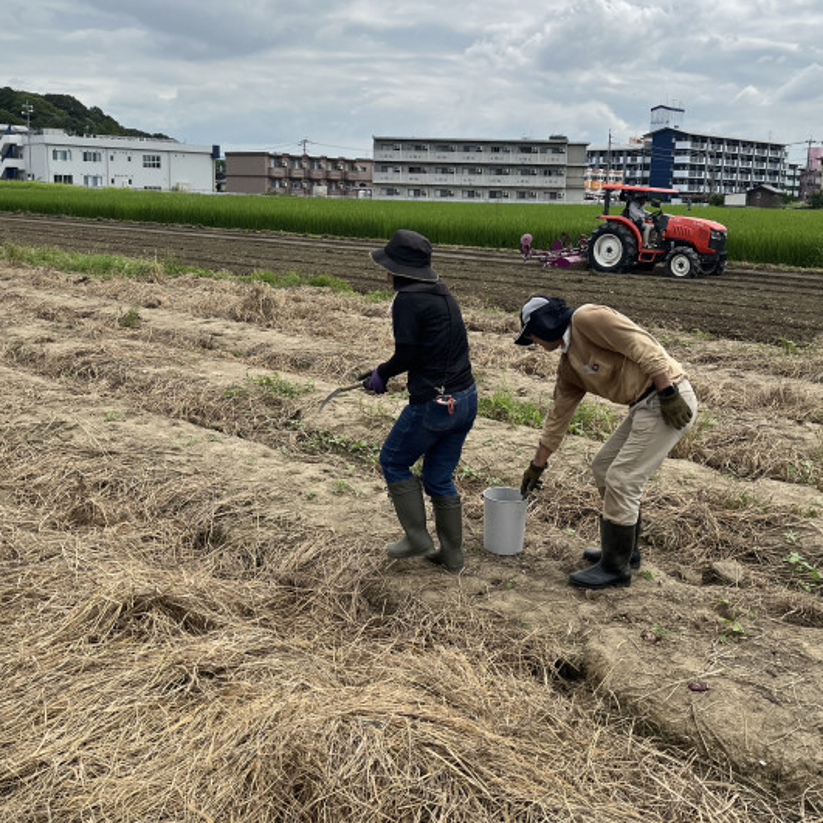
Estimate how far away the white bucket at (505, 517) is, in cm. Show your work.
Edges: (506, 486), (506, 556)
True size ~ 35.7 cm
Size in the image = 556 - 486 = 70 px
Focal length ~ 860 px
Depth = focal length * true size / size in the image = 860 * 35.7 / 70 = 438.6 cm
